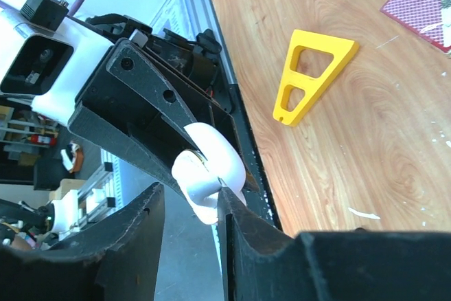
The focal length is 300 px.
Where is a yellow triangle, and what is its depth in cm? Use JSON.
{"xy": [341, 47], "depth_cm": 35.6}
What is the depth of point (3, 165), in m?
4.101
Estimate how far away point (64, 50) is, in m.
0.186
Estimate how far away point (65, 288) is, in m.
0.051
